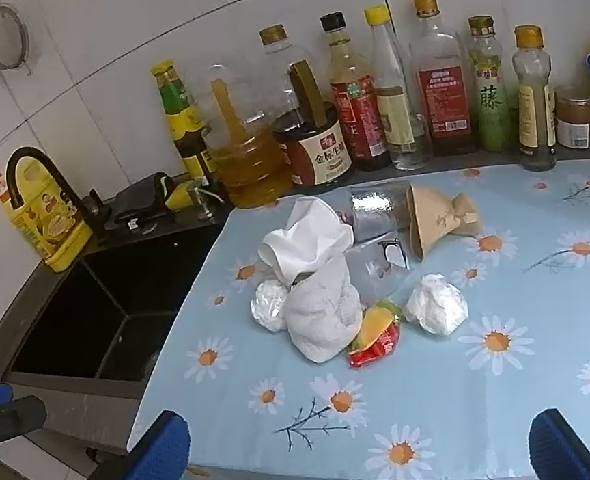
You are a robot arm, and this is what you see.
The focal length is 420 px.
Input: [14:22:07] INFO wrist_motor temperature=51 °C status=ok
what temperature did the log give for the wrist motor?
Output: the log says the wrist motor was at 51 °C.
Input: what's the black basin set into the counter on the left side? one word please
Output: sink
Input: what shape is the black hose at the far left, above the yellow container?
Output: curved, like a hook
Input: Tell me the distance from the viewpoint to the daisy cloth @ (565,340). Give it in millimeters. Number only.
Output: 304
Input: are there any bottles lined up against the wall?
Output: yes, there's a row of bottles along the wall.
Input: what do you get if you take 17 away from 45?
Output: it's 28
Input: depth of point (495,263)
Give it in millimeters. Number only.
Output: 406
